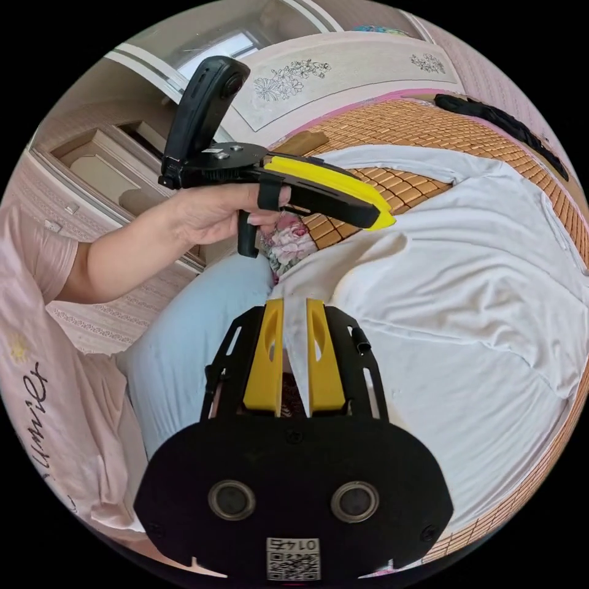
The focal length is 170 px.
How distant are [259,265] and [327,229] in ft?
0.425

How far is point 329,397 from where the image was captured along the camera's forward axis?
60mm

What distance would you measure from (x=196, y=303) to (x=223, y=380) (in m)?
0.220

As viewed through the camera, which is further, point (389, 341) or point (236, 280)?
point (236, 280)

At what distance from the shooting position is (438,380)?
115mm

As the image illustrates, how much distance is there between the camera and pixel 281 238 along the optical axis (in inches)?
11.89

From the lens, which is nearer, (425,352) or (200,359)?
(425,352)

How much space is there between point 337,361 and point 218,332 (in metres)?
0.223

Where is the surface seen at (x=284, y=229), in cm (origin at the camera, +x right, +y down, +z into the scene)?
(-1.4, -13.0, 30.5)

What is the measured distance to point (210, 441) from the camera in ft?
0.131

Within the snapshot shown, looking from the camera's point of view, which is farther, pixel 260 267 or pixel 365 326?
pixel 260 267

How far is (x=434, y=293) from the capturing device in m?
0.142

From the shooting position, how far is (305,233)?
0.895 ft

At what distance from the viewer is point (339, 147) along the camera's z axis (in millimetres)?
351

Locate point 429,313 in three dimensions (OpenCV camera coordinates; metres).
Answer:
(0.136, 0.014, 0.140)

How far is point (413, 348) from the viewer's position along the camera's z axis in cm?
13.8

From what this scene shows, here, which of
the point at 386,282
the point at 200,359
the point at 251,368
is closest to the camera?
the point at 251,368

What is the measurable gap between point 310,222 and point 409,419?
1.002 feet

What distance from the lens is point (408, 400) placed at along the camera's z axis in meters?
0.124

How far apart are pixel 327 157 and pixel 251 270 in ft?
1.159

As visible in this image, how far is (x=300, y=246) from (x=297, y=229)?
0.042 metres

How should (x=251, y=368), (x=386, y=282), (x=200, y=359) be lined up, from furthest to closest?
1. (x=200, y=359)
2. (x=386, y=282)
3. (x=251, y=368)

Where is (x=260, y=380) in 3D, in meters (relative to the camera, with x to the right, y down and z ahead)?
(-0.013, 0.033, 0.067)
